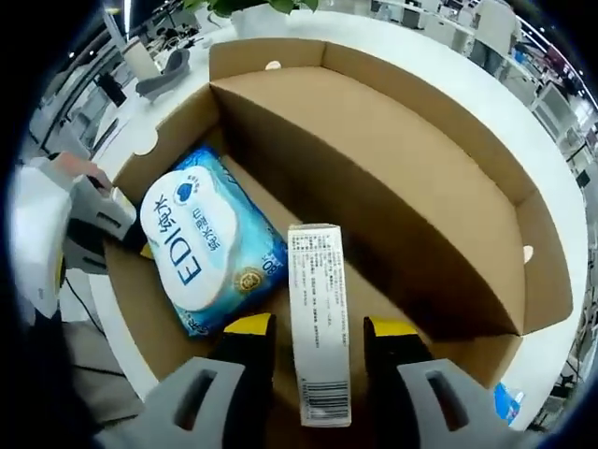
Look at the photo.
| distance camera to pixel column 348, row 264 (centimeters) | 15.6 |
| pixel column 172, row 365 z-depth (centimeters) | 7.4 |
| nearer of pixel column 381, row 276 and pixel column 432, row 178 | pixel column 432, row 178 |
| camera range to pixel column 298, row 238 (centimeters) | 9.9 |
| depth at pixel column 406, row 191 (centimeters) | 7.8 |
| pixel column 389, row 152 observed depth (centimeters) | 9.4 |
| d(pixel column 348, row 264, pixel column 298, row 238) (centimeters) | 7.2 |
